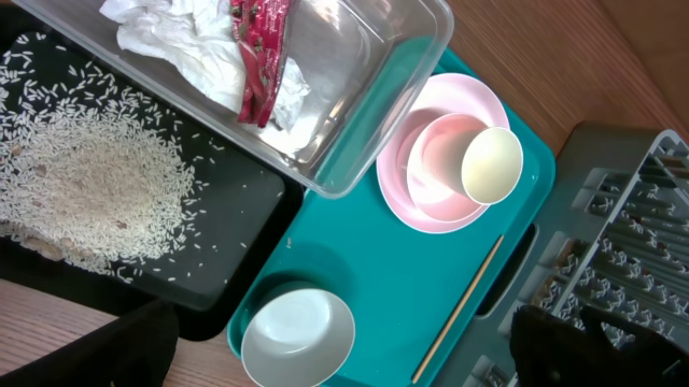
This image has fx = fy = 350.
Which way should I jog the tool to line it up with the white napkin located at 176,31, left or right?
left
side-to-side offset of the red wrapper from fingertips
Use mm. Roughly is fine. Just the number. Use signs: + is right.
-69
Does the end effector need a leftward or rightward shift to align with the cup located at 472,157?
right
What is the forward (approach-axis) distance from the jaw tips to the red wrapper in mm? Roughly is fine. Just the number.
245
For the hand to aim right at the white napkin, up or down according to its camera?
up
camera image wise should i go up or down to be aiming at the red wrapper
up
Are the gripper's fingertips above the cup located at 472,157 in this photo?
no
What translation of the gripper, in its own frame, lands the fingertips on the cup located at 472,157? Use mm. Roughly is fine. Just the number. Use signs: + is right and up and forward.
[121, -43, 245]
